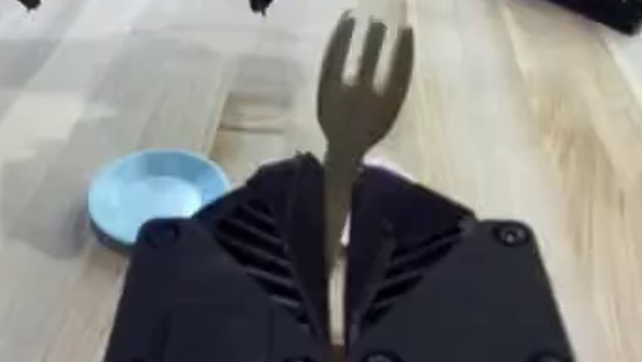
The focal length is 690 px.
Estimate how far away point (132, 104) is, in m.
0.474
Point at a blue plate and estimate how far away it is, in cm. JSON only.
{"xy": [157, 183], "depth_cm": 40.9}
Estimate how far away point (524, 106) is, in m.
0.527
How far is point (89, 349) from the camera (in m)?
0.321
